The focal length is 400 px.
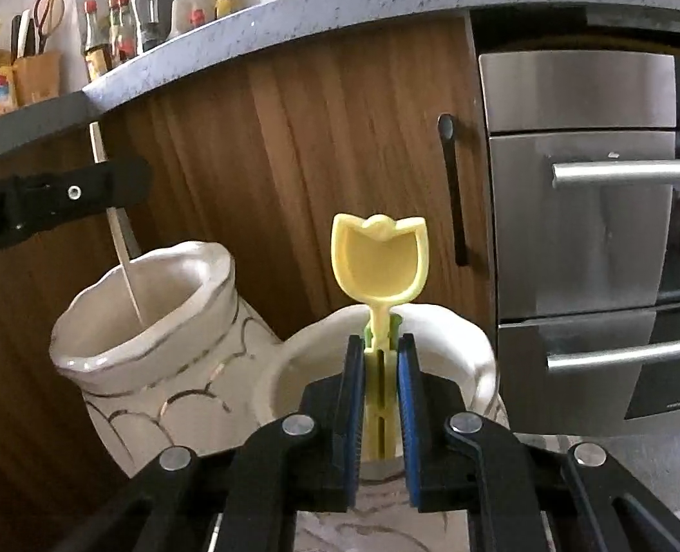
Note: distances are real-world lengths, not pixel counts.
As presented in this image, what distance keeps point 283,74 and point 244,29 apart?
6.2 cm

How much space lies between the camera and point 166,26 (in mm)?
782

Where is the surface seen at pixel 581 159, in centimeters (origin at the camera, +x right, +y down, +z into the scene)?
(22.7, -10.9, 31.2)

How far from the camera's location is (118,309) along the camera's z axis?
16.2 cm

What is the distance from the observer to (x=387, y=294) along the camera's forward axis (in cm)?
13.7

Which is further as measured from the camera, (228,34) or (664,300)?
(664,300)

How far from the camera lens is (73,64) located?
2.216ft

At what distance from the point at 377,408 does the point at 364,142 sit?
0.997 feet

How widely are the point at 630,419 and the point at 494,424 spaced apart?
22.58 inches

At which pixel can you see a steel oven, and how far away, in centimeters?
(671,230), 31.2 centimeters

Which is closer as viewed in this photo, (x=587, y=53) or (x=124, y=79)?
(x=587, y=53)

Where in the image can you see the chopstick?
[122, 253]

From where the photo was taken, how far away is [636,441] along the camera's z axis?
0.564 ft

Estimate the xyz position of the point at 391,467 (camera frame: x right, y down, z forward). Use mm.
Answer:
(13, 52, 98)

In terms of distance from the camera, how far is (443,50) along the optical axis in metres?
0.300

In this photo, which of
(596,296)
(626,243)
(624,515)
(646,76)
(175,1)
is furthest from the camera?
(175,1)

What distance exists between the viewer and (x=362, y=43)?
315mm

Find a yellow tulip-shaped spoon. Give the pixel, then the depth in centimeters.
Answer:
[380,258], 14.1 centimeters

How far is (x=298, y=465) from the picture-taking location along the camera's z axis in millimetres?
75

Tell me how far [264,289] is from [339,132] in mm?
224

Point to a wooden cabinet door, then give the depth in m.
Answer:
[331, 190], 0.403 m
